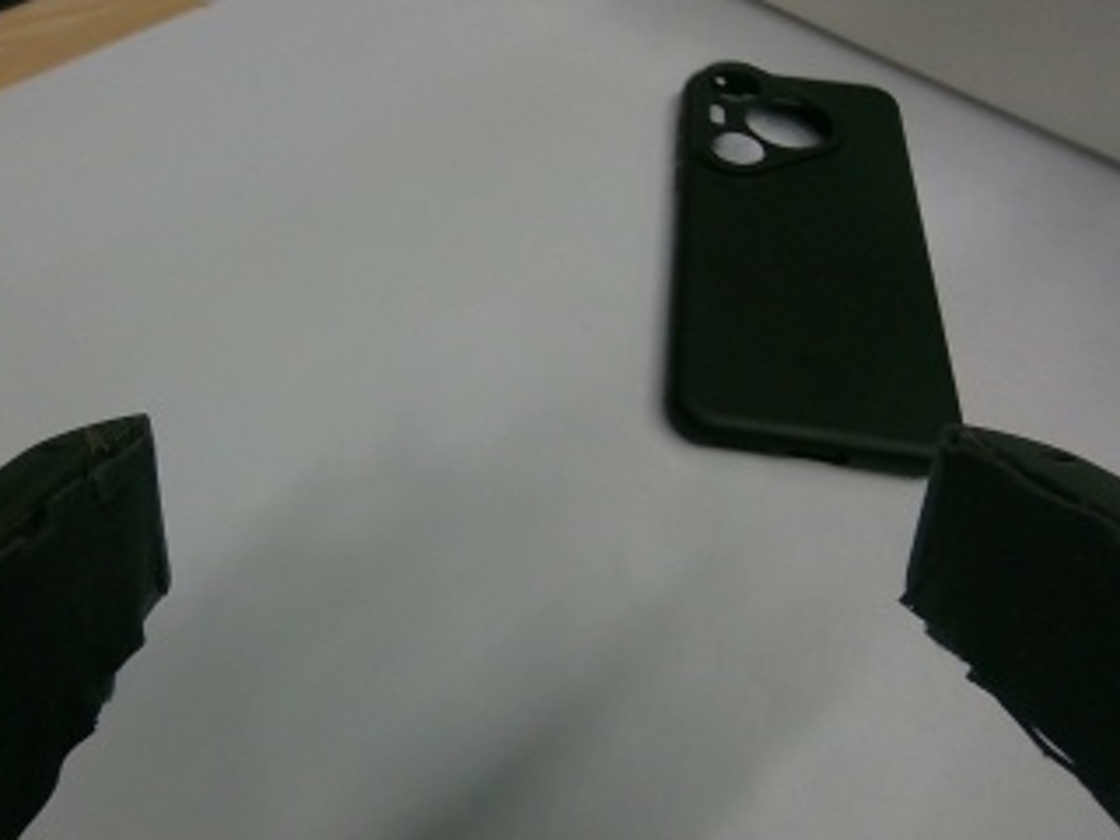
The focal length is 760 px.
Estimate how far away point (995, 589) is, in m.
0.077
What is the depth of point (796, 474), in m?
0.203
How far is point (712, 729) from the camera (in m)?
0.168
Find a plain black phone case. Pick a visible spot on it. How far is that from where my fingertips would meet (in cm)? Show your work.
Where the fingertips would meet: at (530, 471), depth ≈ 11.4 cm
Plain black phone case: at (806, 358), depth ≈ 21.2 cm
Forward = object depth - fingertip depth = 21.2 - 11.4 = 9.8 cm
Right of the fingertips ≈ 8.6 cm
Down from the fingertips ≈ -2.5 cm
Total distance = sqrt(forward^2 + right^2 + down^2) = sqrt(9.8^2 + 8.6^2 + (-2.5)^2) = 13.3 cm
